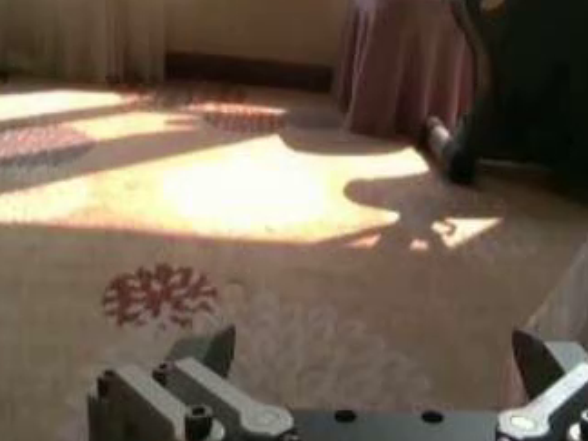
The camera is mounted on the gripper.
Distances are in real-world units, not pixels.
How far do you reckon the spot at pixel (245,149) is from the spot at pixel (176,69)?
0.91 m
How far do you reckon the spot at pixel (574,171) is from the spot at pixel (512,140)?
0.24 m
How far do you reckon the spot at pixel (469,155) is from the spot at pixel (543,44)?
0.40 m
